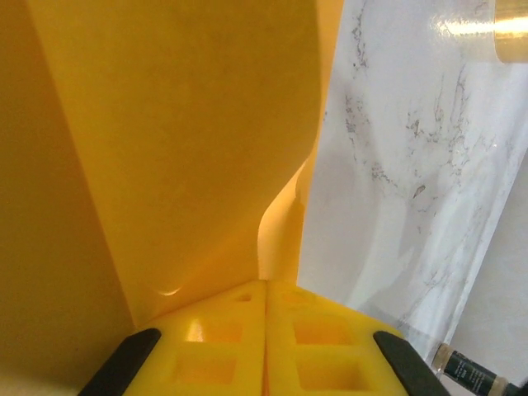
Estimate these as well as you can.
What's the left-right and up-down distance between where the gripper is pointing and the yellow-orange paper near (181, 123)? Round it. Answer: 1 inch to the left, 2 inches up.
